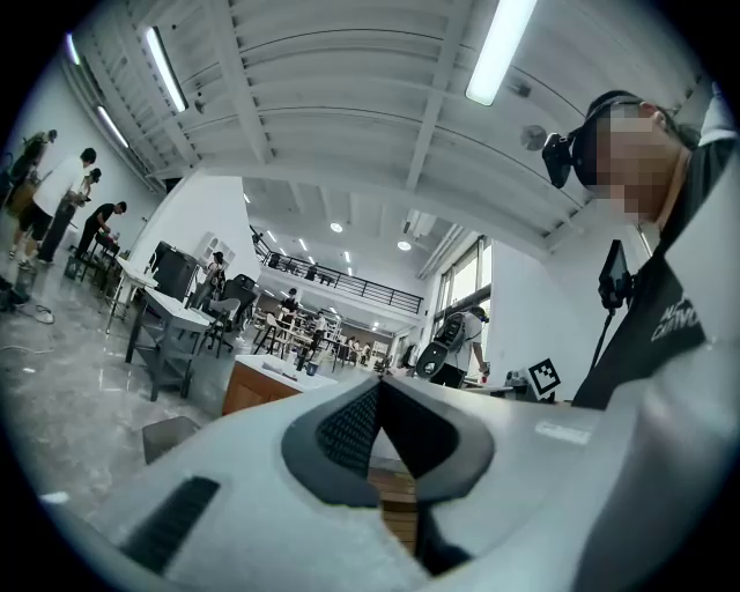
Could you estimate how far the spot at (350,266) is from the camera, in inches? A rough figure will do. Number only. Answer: 264
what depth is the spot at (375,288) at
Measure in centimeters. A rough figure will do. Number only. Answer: 664
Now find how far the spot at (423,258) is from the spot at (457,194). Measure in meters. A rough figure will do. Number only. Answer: 5.31
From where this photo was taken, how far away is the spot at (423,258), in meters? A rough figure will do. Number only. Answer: 6.90
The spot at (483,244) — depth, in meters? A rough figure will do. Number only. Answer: 4.25
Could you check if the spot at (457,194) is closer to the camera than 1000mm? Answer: No.
